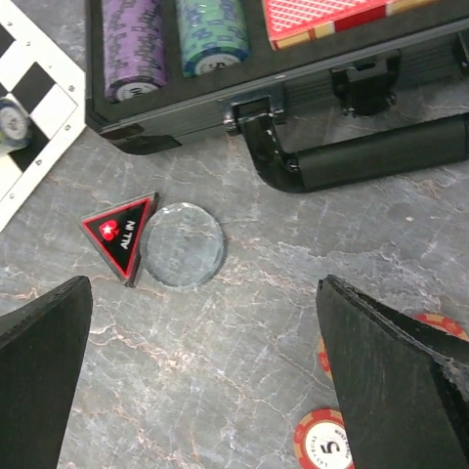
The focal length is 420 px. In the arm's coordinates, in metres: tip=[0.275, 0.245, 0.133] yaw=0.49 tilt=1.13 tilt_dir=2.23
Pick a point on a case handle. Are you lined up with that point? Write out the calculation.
Case handle: pixel (439, 142)
Spot straight below the gripper: (273, 302)
Error right in the picture ≈ 0.098 m
Error up in the picture ≈ 0.082 m
Picture right, in the arm's axes = (cos(yaw), sin(yaw)) = (cos(0.49), sin(0.49)) = (0.882, 0.471)
Picture up, in the arm's axes = (-sin(yaw), cos(yaw)) = (-0.471, 0.882)
Move = error right × picture right + error up × picture up = 0.098 × (0.882, 0.471) + 0.082 × (-0.471, 0.882) = (0.048, 0.118) m
Target = tip + move = (0.275, 0.245) + (0.048, 0.118) = (0.323, 0.363) m
Length of the move = √(0.048² + 0.118²) = 0.127 m
Lined up (within 0.02 m)? 0.127 ≥ 0.02, so no
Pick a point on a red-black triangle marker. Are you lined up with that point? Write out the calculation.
Red-black triangle marker: pixel (113, 227)
Spot straight below the gripper: (273, 302)
Error right in the picture ≈ -0.112 m
Error up in the picture ≈ 0.056 m
Picture right, in the arm's axes = (cos(yaw), sin(yaw)) = (cos(0.49), sin(0.49)) = (0.882, 0.471)
Picture up, in the arm's axes = (-sin(yaw), cos(yaw)) = (-0.471, 0.882)
Move = error right × picture right + error up × picture up = -0.112 × (0.882, 0.471) + 0.056 × (-0.471, 0.882) = (-0.125, -0.003) m
Target = tip + move = (0.275, 0.245) + (-0.125, -0.003) = (0.150, 0.242) m
Length of the move = √((-0.125)² + (-0.003)²) = 0.125 m
Lined up (within 0.02 m)? 0.125 ≥ 0.02, so no
